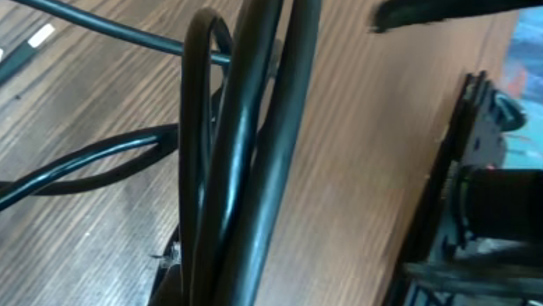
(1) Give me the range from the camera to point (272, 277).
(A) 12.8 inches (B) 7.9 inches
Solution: (A)
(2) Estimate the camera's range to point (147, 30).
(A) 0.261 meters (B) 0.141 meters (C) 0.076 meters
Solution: (A)
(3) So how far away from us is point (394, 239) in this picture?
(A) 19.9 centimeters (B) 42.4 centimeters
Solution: (B)
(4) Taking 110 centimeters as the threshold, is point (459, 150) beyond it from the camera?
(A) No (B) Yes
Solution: (A)
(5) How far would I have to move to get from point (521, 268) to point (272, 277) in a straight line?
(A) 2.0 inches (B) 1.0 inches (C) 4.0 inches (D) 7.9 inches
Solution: (D)
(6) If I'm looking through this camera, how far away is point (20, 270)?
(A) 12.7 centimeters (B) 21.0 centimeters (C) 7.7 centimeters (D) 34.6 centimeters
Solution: (B)
